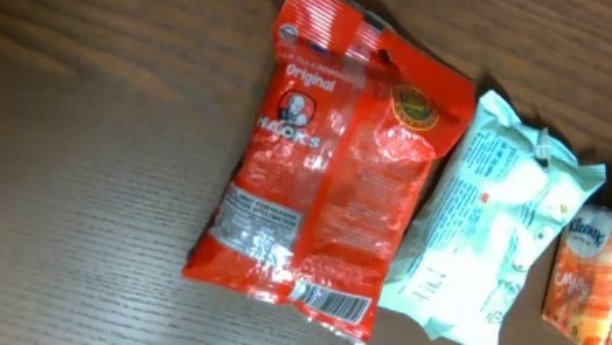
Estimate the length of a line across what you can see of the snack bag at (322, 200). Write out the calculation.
Actual span ≈ 15.1 cm
Edge pixels: (282, 303), (389, 28)
Span in the image = sqrt((389 - 282)^2 + (303 - 28)^2) = 295 px
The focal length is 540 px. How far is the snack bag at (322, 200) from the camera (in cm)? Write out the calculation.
Depth = focal length * actual span / span in the image = 540 * 15.1 / 295 = 27.6 cm
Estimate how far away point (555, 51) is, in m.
0.29
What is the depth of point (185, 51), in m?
0.28
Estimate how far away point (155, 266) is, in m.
0.30
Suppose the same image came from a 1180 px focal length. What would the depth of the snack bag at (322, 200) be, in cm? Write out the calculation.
Depth = focal length * actual span / span in the image = 1180 * 15.1 / 295 = 60.4 cm
